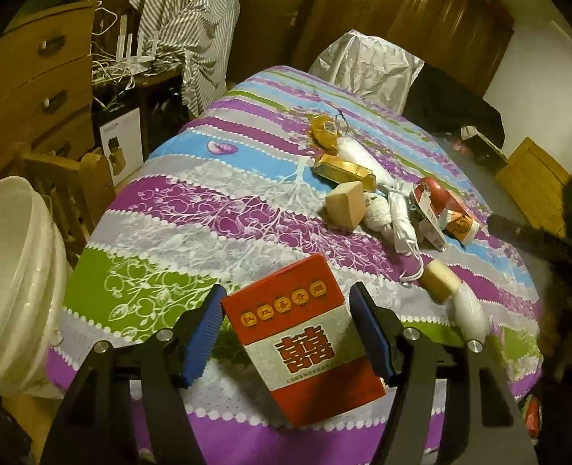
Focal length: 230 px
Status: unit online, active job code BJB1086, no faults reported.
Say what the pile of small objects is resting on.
The pile of small objects is resting on a table covered with a striped, patterned cloth.
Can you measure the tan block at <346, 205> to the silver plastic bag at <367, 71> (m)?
approx. 1.526 m
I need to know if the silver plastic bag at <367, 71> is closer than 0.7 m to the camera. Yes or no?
no
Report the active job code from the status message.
The active job code is BJB1086.
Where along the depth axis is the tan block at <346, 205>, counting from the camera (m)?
approx. 0.250 m
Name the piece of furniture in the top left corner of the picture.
A wooden chest of drawers
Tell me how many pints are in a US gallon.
8 pints
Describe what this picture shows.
A gripper is around a red box with a pale label on a colorful striped tablecloth, with a pile of assorted small objects further back and wooden furniture around the table.
